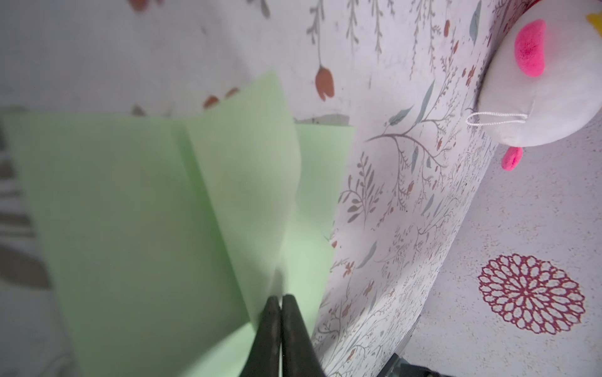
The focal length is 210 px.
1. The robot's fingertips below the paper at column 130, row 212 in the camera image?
Yes.
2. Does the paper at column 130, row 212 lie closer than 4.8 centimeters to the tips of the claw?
No.
